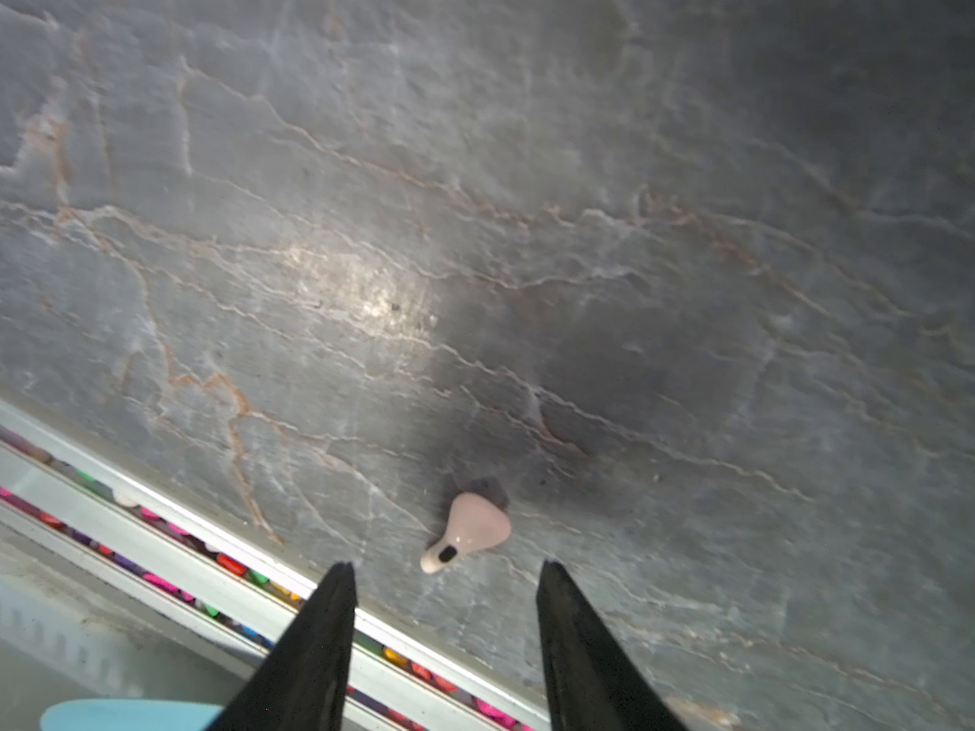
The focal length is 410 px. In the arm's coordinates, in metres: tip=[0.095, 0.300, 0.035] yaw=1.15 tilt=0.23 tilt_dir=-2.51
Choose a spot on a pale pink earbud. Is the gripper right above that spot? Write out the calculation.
Pale pink earbud: pixel (478, 524)
Going straight down, the gripper lands at: (452, 534)
Gap right in the image ≈ 0.006 m
Gap up in the image ≈ 0.003 m
Image right, in the arm's axes = (cos(yaw), sin(yaw)) = (cos(1.15), sin(1.15)) = (0.408, 0.913)
Image up, in the arm's axes = (-sin(yaw), cos(yaw)) = (-0.913, 0.408)
Move = gap right · image right + gap up · image up = 0.006 · (0.408, 0.913) + 0.003 · (-0.913, 0.408) = (0.000, 0.007) m
Goal = tip + move = (0.095, 0.300) + (0.000, 0.007) = (0.095, 0.307) m
Length of the move = √(0.000² + 0.007²) = 0.007 m
Lined up (within 0.02 m)? 0.007 < 0.02, so yes
